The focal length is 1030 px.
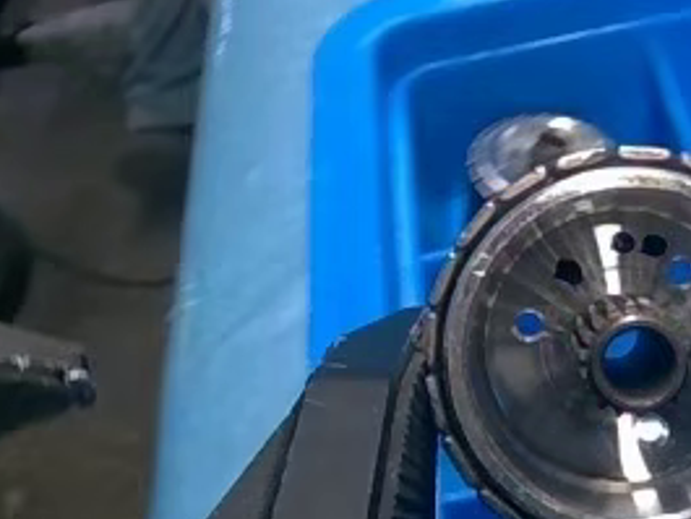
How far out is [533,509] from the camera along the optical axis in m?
0.087

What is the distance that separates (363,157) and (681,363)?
0.109m

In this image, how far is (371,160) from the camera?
187mm

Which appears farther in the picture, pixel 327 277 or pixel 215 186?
pixel 215 186

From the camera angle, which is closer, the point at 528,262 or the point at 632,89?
the point at 528,262

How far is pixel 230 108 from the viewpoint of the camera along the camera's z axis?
1.033 feet

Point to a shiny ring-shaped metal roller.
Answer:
(624, 350)

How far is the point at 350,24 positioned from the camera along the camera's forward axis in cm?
21.3

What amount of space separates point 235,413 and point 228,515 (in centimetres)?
16.2

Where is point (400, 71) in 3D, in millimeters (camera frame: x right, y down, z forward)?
(11, -39, 211)

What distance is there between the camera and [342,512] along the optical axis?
0.069 metres

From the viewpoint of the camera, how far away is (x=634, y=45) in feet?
0.677

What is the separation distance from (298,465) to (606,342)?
0.096ft

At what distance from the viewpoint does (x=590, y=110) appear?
0.214 metres

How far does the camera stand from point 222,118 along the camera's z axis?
311 mm

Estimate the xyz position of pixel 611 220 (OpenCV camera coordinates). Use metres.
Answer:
(0.023, -0.004, 0.089)

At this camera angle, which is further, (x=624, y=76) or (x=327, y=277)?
(x=624, y=76)
